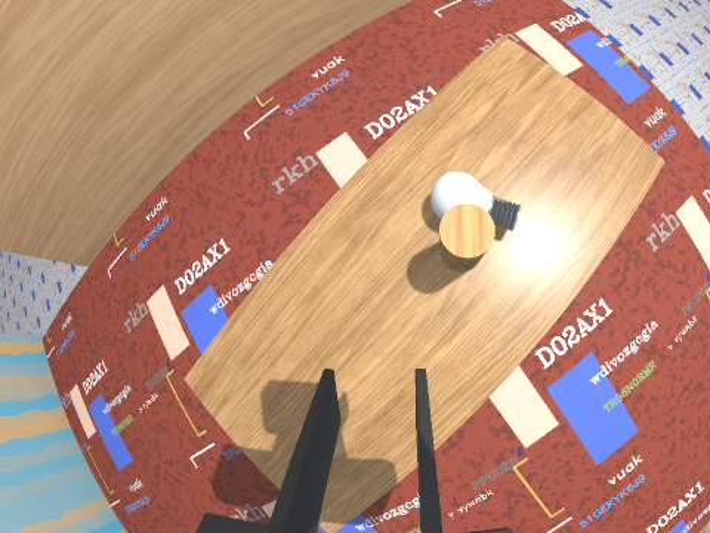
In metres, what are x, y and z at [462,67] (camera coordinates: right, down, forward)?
(0.112, -0.221, 0.327)

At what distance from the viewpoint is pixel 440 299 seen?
301 mm

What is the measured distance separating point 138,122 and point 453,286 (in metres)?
0.592

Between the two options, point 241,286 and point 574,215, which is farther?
point 241,286

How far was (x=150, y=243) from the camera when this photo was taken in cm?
39.8

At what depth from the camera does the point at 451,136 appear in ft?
1.041

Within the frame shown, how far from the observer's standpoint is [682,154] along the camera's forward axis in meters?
0.250

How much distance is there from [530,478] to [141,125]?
2.506 ft

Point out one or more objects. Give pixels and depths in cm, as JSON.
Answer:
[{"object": "bulb", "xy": [472, 193], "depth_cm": 26.4}, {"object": "cylinder", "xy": [465, 236], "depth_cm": 21.9}]

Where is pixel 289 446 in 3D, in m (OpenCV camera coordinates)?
(-0.072, 0.181, 0.318)

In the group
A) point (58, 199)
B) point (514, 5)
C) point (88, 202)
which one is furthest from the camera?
point (88, 202)

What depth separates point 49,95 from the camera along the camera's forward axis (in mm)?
339

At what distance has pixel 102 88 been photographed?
0.401 meters

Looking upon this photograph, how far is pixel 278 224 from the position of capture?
352 millimetres

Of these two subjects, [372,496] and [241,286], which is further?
[241,286]

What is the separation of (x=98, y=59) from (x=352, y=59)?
0.391 meters

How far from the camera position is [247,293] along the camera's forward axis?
0.351 metres

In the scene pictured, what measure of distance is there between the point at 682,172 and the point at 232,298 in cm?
51.8
